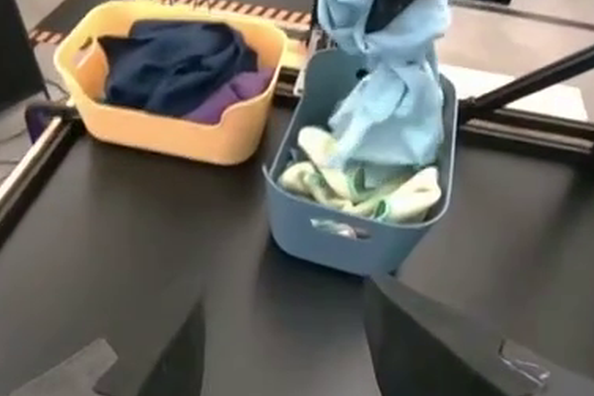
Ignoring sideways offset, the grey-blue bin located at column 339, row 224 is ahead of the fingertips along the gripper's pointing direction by 35.3 cm.
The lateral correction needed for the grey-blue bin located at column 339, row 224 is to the right.
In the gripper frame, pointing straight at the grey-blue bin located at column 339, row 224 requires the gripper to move down.
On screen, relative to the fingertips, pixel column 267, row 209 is higher.
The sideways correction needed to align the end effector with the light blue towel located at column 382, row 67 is 11.9 cm right.
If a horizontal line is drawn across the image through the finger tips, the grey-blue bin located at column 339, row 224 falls above it.
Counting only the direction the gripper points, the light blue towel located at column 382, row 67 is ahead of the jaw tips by 39.0 cm.
